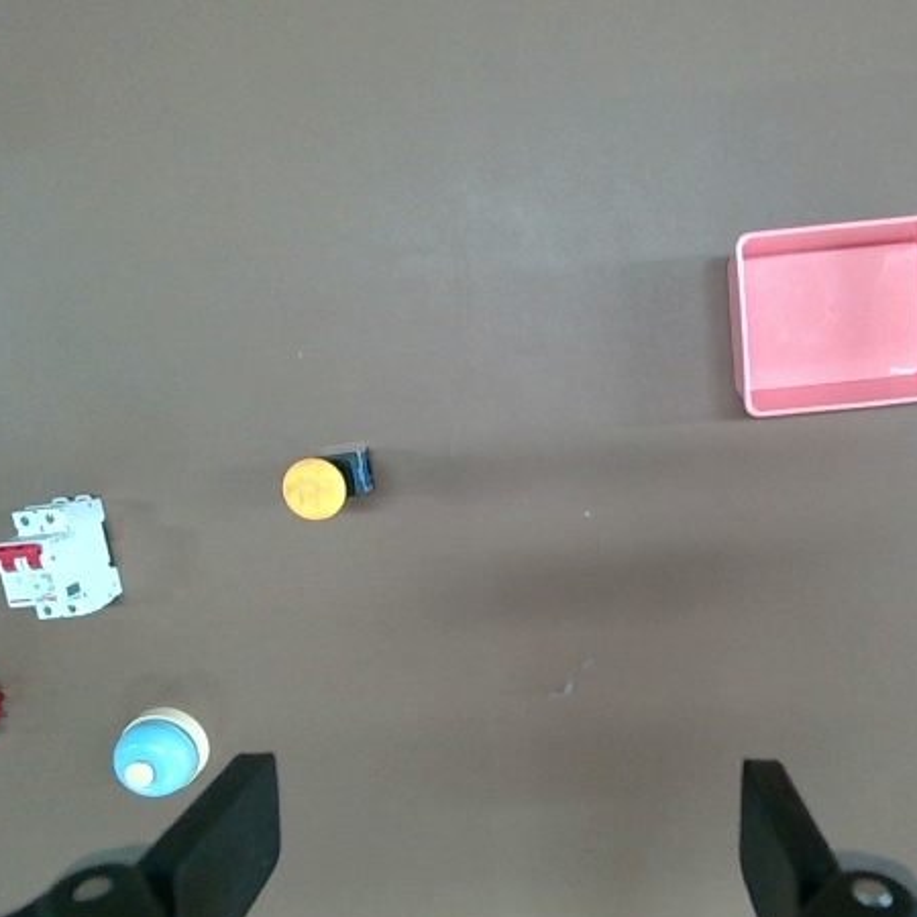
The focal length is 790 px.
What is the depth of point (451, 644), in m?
0.588
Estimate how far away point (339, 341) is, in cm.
54.5
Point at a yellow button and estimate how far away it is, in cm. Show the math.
Location: (312, 479)
Opposite edges: (284, 489), (347, 489)
Span in the image = 347 − 284 = 63 px
Real span ≈ 3.9 cm
Depth = focal length × real span / span in the image = 790 × 3.9 / 63 = 48.9 cm
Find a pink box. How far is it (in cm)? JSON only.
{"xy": [856, 314], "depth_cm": 53.5}
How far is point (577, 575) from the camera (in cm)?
57.6
